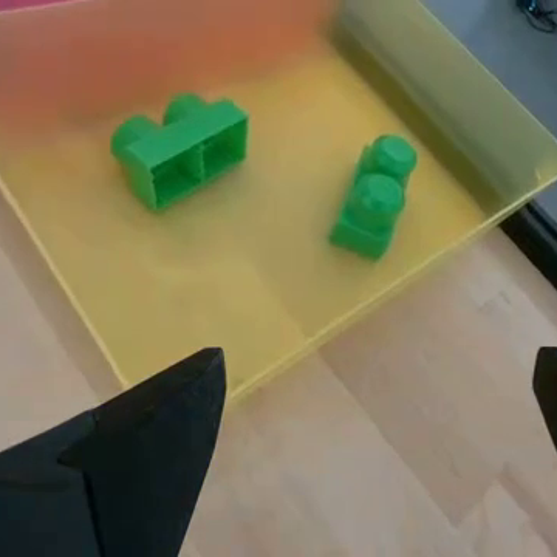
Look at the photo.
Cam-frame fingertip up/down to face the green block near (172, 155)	up
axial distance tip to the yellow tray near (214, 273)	140 mm
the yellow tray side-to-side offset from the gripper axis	left: 69 mm
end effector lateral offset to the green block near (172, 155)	left: 85 mm
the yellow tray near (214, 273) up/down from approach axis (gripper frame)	down: 28 mm
